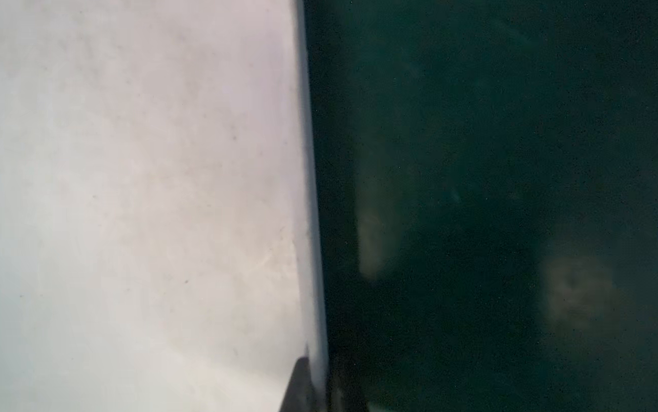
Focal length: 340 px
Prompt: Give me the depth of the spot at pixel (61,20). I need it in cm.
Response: 8.3

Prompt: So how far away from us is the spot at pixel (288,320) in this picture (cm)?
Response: 9.7

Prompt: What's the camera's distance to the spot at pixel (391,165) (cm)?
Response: 7.8

